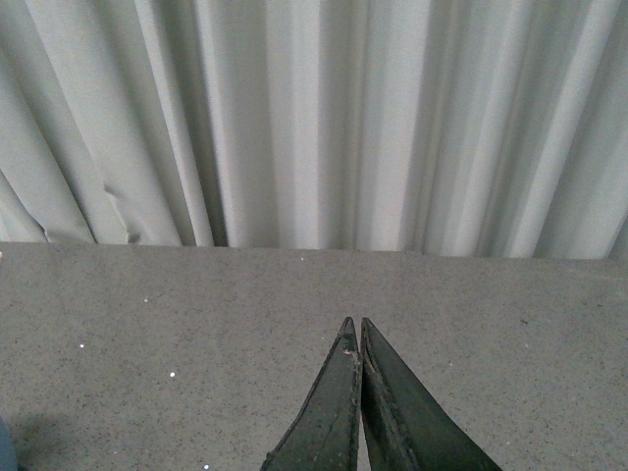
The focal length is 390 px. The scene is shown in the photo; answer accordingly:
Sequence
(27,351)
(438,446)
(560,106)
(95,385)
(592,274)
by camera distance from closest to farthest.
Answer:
(438,446), (95,385), (27,351), (560,106), (592,274)

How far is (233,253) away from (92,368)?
0.871 feet

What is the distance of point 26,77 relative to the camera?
538 millimetres

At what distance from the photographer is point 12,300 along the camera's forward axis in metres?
0.542

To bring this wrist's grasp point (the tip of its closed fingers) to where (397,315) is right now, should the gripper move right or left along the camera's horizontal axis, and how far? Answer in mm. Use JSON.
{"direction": "right", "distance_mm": 102}

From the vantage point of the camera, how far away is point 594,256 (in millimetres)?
637

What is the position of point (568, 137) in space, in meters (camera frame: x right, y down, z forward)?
(0.354, -0.143, 0.539)

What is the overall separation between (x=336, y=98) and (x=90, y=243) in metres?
0.476

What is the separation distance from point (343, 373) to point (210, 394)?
38.0 cm

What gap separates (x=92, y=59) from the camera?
1.633ft

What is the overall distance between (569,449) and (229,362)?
0.351 m

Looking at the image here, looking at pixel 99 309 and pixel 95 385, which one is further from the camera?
pixel 99 309

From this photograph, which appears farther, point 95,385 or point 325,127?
point 325,127

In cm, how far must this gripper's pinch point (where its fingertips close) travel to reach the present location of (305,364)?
36.7

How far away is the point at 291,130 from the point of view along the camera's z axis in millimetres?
587

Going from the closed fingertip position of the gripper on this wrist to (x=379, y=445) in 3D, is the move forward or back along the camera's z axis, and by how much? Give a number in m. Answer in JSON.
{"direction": "back", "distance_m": 0.024}

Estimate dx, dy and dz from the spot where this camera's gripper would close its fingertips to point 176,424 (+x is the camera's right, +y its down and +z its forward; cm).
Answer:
(-14.4, 15.9, 28.2)

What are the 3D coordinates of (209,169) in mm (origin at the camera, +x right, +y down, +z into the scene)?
(-169, -114, 626)

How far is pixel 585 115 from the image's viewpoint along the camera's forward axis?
1.788ft

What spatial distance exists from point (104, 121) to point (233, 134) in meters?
0.177

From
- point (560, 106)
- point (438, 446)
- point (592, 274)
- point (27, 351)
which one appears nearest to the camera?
point (438, 446)

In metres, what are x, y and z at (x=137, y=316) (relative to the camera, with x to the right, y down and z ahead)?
(-0.234, 0.101, 0.515)

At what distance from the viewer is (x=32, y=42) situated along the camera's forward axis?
1.670 feet

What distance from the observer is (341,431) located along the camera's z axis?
63 millimetres

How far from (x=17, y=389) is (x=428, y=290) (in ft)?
1.684

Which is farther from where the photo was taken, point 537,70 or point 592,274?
point 592,274

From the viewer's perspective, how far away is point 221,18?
49.0cm
